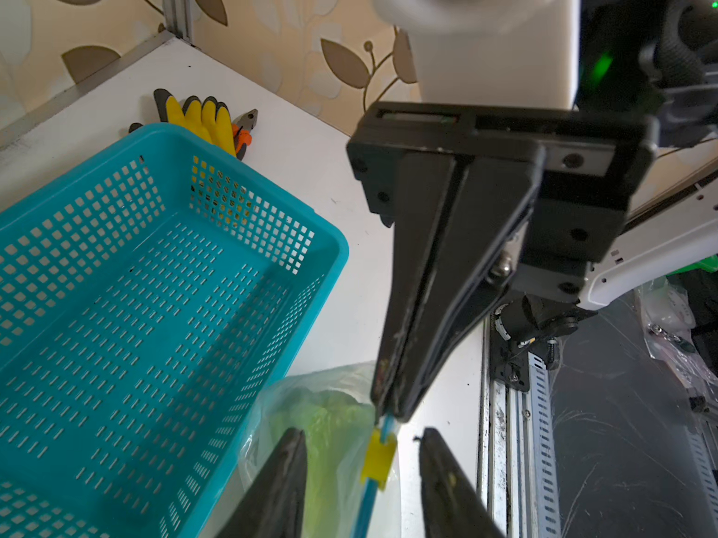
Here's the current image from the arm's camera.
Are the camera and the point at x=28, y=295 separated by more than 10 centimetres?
Yes
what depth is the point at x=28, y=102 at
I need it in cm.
42.3
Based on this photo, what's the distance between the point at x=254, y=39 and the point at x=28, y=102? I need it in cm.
37.7
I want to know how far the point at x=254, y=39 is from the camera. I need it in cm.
61.7
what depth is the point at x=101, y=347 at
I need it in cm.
32.5
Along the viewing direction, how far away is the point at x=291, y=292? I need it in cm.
42.7
